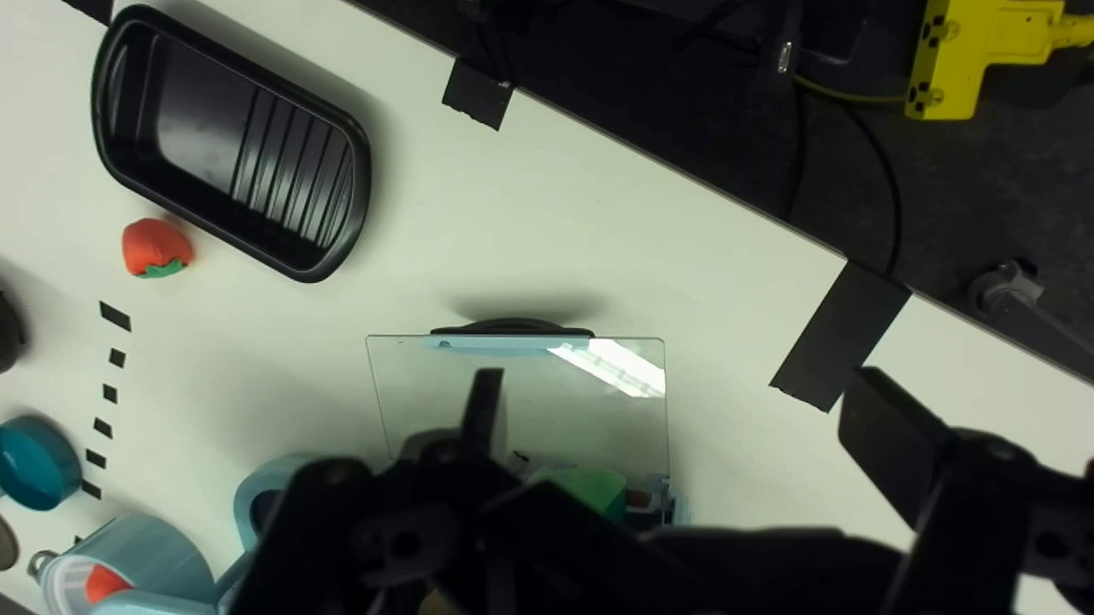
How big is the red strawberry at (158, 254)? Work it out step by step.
Physical span: about 5.2 cm
Edge pixels: (158, 219), (158, 277)
Span in the image = 277 - 219 = 58 px
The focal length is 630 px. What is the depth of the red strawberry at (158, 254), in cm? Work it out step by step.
Depth = focal length * physical span / span in the image = 630 * 5.2 / 58 = 56.5 cm
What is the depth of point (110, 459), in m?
0.739
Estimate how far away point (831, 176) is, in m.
1.183
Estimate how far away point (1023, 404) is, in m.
0.451
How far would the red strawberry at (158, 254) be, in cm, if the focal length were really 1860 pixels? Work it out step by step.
Depth = focal length * physical span / span in the image = 1860 * 5.2 / 58 = 166.8 cm
